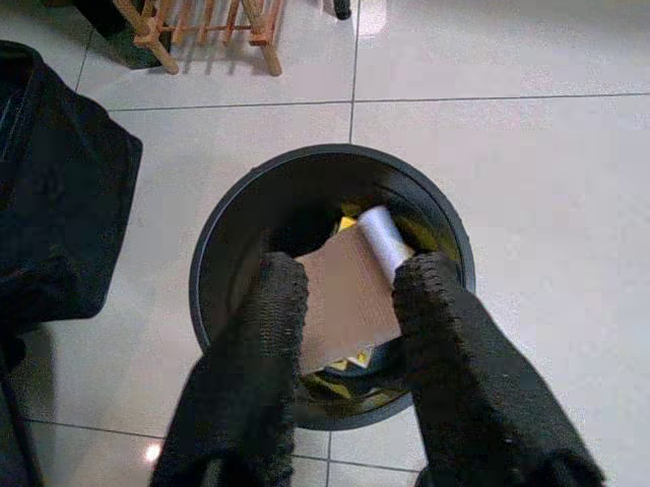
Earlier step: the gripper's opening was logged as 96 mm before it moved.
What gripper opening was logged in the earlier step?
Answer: The logged gripper opening was 96 mm.
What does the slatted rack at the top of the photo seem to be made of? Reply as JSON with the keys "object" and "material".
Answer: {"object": "slatted rack", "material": "wood"}
Distance of the spot at (148,26) from the lens? Tell me briefly.
Answer: Roughly 61.7 cm.
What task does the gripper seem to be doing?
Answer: It seems to be putting rubbish into a bin, or taking it out.
What distance separates the spot at (115,153) from the camera? Tell me briefly.
Answer: Depth: 60.6 cm.
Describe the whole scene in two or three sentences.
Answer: Two dark, textured gripper fingers reach over a round black bin on a pale tiled floor. A brown piece of cardboard, a whitish cylinder and some yellow items can be seen at the bin. A black item sits on the left, and part of a slatted wooden rack shows at the top.
At what distance from the camera does the black rubbish bin at (218,237) appear? Answer in a sentence.
Answer: The black rubbish bin at (218,237) sits about 36.9 cm away.
How far from the camera would you say the spot at (482,319) is? Tell me briefly.
Answer: Roughly 7.4 cm.
